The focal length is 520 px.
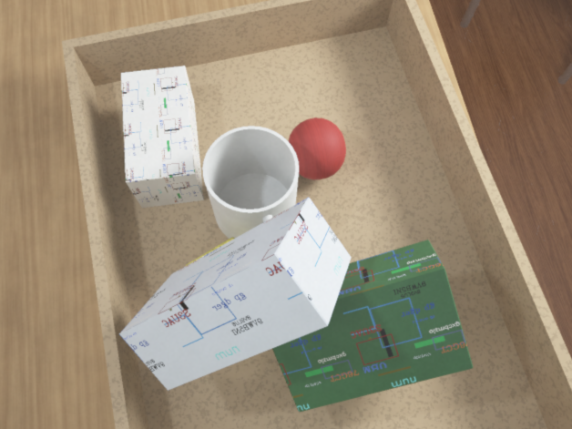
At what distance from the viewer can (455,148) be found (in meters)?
0.568

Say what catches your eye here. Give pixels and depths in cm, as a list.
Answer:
- mug (250, 178): 59.7 cm
- box (160, 137): 54.0 cm

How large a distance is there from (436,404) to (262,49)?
0.460 meters

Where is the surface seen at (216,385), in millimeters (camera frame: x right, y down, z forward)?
(-70, 172, 517)

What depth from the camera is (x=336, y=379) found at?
439 mm

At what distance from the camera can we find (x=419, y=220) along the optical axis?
58.6 centimetres

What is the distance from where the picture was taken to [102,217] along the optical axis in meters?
0.521

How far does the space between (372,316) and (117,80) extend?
0.435 meters

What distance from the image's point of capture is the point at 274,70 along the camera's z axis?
2.154 ft

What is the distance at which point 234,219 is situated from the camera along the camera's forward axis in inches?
19.78

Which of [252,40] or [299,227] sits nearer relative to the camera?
[299,227]

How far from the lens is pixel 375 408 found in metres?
0.512

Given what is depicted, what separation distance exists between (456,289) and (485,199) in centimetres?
10.1

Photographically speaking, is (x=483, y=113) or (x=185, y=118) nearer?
(x=185, y=118)

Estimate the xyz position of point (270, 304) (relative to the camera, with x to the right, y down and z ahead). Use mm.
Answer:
(-11, 61, 353)

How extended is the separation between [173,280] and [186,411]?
144 mm

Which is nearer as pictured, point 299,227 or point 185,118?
point 299,227

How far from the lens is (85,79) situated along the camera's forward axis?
0.598 meters
